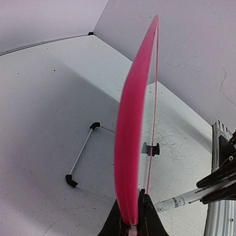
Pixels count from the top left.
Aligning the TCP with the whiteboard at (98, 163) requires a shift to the left.
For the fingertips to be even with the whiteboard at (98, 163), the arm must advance 182 mm.
